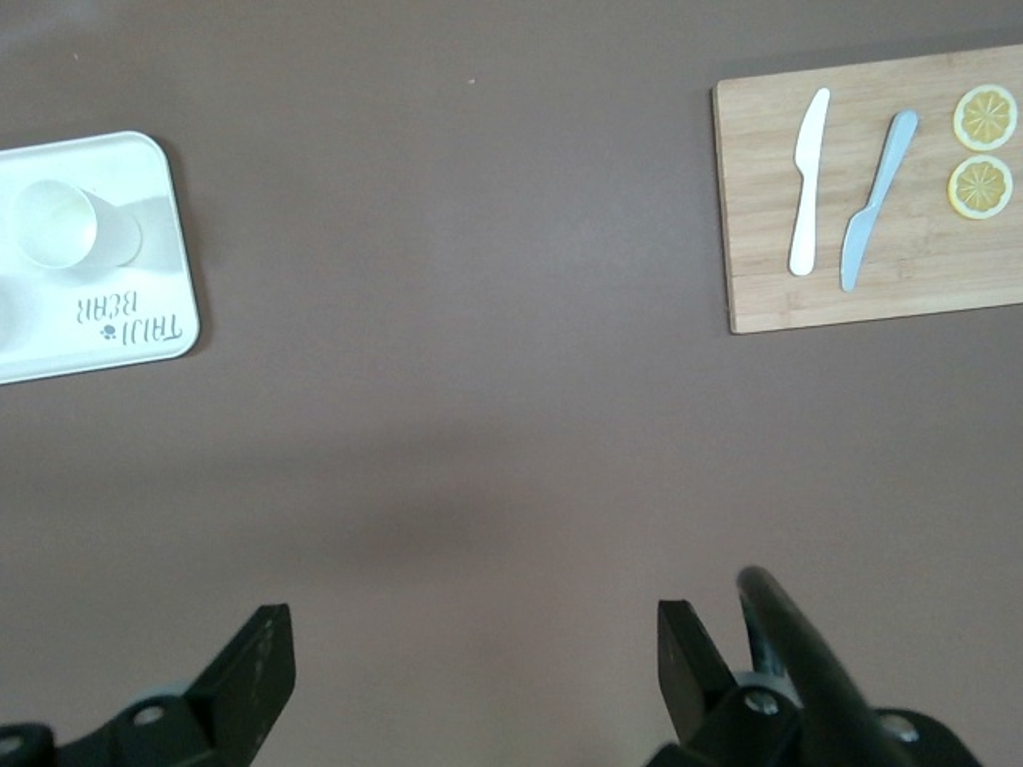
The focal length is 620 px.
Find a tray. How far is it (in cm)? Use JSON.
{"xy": [69, 320], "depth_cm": 61.8}
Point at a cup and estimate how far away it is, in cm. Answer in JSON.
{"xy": [66, 227], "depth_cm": 61.0}
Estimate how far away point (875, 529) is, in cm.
63.0
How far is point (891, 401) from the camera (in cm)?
61.7
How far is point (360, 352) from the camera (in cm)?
62.0
